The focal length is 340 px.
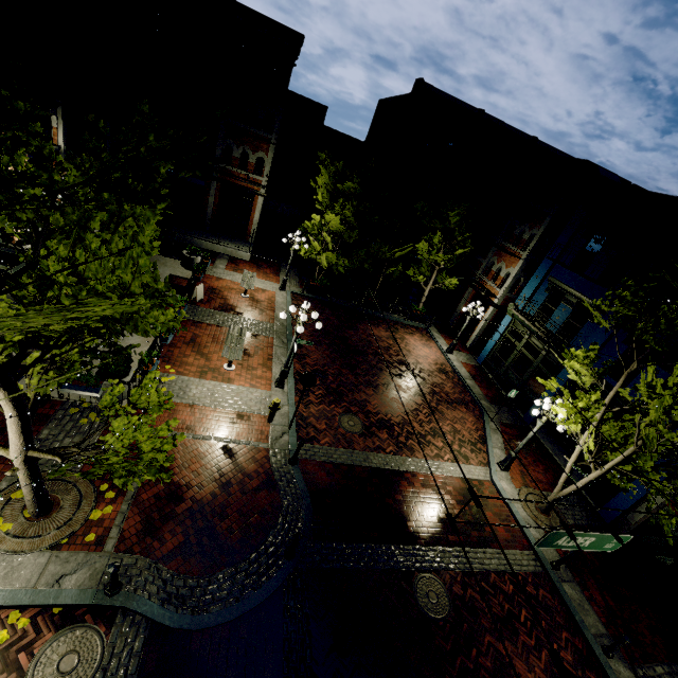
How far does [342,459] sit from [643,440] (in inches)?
337

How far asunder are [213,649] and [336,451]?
5911mm

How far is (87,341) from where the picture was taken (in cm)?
505

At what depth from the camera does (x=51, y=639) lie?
227 inches

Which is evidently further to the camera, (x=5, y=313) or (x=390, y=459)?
(x=390, y=459)

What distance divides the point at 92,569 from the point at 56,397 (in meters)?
4.94

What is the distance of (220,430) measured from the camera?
409 inches

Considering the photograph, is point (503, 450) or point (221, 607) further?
point (503, 450)

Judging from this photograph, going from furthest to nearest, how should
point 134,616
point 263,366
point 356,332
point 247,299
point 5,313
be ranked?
point 356,332 > point 247,299 > point 263,366 > point 134,616 > point 5,313

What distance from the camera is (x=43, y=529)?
270 inches

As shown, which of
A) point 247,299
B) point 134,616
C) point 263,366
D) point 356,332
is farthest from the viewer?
point 356,332

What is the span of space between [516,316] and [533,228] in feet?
18.2

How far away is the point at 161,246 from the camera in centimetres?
1838

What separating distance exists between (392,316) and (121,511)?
18384mm

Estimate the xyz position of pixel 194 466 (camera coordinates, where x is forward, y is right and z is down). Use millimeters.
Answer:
(9109, -3886, 3430)

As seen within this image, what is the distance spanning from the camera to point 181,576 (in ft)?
23.2

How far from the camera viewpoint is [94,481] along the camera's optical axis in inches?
314

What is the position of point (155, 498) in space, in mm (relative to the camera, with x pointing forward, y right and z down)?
(8109, -4397, 3814)

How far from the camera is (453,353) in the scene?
2133 cm

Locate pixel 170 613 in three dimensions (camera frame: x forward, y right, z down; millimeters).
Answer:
(6504, -3242, 5274)

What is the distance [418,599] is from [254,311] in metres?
13.3

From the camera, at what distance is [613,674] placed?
27.3ft

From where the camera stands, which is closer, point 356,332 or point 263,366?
point 263,366
